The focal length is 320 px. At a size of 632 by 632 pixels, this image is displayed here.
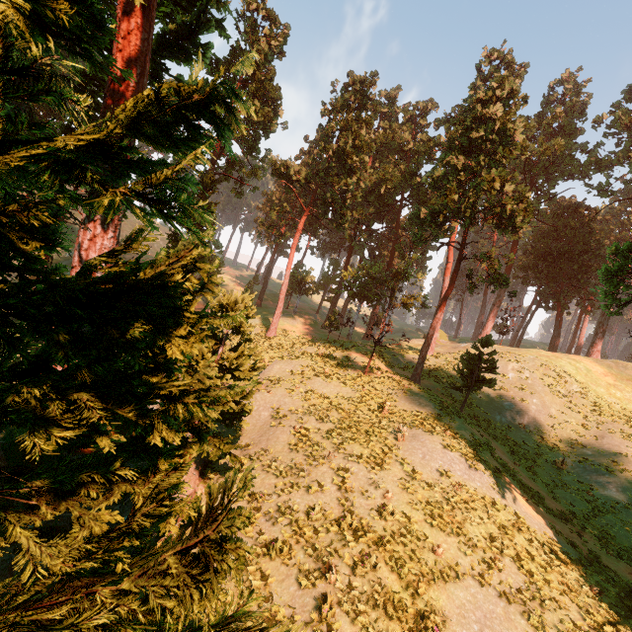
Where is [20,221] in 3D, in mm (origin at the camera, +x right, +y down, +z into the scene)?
(-4146, -1322, 4430)

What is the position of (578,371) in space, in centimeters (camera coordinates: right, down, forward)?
(2602, 554, 3136)

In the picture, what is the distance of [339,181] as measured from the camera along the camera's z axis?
112 feet

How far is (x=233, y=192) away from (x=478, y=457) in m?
37.1

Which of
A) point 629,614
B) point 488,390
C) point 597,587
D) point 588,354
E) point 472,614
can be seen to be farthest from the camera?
point 588,354

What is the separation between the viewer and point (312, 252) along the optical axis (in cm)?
6569

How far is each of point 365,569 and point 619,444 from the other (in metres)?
24.0

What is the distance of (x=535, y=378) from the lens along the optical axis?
29.5m

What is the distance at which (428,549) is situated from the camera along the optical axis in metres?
11.2

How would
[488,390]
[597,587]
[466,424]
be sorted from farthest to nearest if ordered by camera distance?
1. [488,390]
2. [466,424]
3. [597,587]

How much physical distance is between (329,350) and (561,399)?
68.0ft

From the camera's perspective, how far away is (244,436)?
1702 centimetres

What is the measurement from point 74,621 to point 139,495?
58.1 inches

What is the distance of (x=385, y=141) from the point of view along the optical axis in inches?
1842

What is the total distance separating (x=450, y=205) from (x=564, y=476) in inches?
771

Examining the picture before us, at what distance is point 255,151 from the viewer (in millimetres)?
36719

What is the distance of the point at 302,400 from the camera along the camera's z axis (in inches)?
748

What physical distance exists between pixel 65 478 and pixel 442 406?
66.8 feet

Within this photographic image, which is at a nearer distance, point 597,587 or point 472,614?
point 472,614

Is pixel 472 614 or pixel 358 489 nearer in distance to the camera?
pixel 472 614

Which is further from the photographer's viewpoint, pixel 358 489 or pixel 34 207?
pixel 358 489

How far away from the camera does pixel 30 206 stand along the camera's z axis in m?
4.47

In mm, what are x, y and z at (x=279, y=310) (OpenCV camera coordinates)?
(-3978, -599, 34875)
